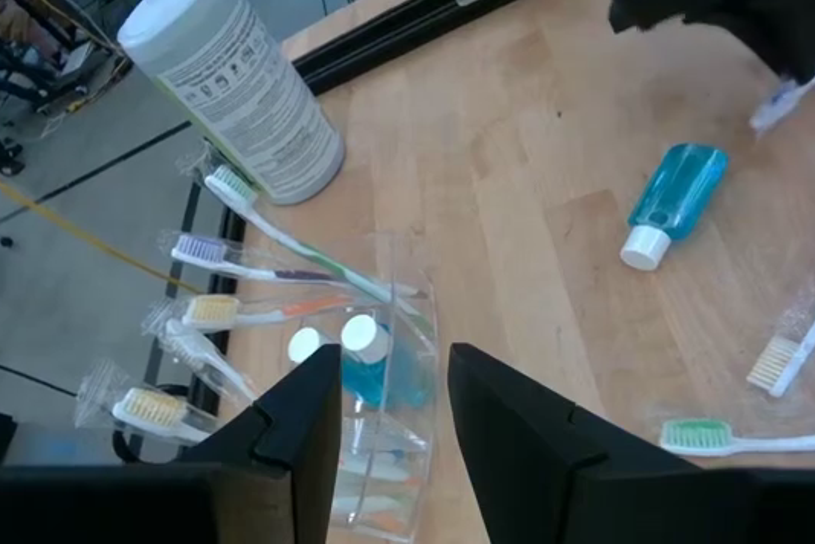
Pointing the fingers straight at the blue tube seen at (365, 361) calls for a shift of 0.0 cm to the left and 8.9 cm down.
In the gripper's forward direction, the gap from the tips to the blue tube seen at (365, 361) measures 15.3 cm.
